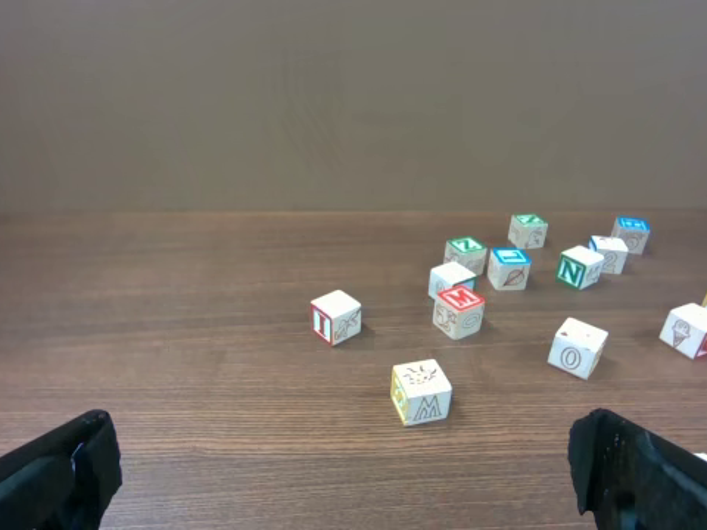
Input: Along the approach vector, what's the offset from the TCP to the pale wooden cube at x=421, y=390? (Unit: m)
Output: 0.170 metres.
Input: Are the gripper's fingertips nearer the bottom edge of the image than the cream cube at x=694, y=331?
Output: Yes.
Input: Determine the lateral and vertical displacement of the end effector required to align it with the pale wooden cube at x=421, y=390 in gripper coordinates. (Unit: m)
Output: 0.044 metres to the right, then 0.134 metres down.
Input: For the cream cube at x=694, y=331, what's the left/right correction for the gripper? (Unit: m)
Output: 0.267 metres to the right.
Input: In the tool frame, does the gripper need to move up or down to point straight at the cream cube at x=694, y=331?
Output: Down.
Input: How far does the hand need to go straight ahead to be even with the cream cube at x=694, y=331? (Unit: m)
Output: 0.240 metres.
